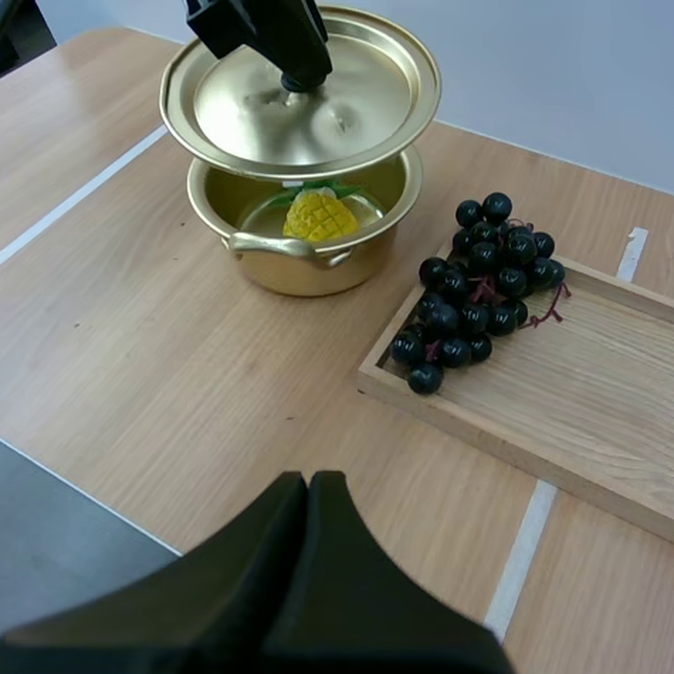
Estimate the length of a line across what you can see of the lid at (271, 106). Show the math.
Actual size ≈ 16.7 cm
Opposite edges: (172, 132), (436, 64)
Size in the image = √((436 − 172)² + (132 − 64)²) = 273 px
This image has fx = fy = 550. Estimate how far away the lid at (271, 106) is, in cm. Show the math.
Depth = focal length × actual size / size in the image = 550 × 16.7 / 273 = 33.6 cm
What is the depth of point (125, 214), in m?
0.467
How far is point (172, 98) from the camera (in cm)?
32.9
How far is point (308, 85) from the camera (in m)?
0.323
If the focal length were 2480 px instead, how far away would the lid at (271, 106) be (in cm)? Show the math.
Depth = focal length × actual size / size in the image = 2480 × 16.7 / 273 = 151.7 cm
